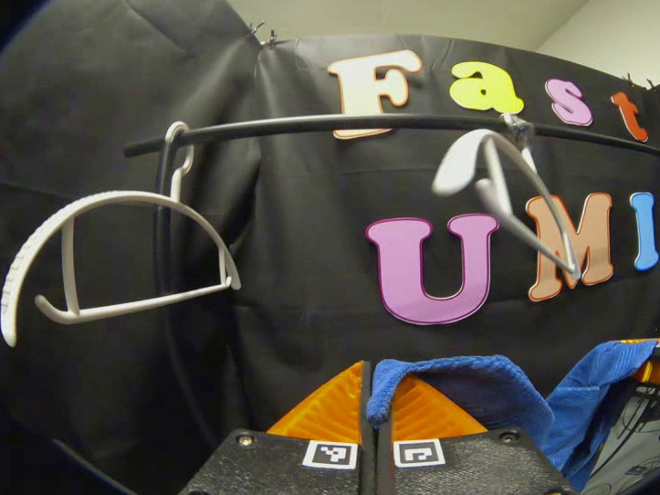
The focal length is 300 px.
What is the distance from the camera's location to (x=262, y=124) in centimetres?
24.1

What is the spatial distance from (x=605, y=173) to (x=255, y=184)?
999 millimetres

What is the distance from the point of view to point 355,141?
0.66m

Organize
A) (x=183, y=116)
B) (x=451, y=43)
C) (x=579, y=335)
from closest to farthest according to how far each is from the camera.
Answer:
(x=183, y=116)
(x=579, y=335)
(x=451, y=43)

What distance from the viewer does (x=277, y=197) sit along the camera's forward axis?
26.23 inches

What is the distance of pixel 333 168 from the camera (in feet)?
2.17

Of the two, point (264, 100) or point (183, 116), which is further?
point (264, 100)

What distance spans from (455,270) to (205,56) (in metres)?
0.81

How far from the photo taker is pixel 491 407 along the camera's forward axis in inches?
4.52

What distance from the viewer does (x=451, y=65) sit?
626 mm

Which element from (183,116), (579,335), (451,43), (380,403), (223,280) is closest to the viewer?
(380,403)

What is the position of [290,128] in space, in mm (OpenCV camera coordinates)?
(-39, -121, 244)

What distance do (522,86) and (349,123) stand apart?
773 mm

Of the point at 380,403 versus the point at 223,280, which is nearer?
the point at 380,403

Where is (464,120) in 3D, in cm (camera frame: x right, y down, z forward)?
(13.3, -14.6, 24.6)

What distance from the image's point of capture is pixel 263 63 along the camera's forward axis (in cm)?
70.2

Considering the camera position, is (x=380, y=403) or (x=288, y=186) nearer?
(x=380, y=403)

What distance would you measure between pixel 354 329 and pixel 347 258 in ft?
0.62

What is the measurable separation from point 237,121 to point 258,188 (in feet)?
0.65

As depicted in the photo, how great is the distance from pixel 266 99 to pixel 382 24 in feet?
4.39

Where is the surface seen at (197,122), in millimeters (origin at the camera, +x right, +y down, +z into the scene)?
(-271, -267, 484)

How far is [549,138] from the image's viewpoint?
0.58 metres

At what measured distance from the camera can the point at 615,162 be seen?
53.9cm
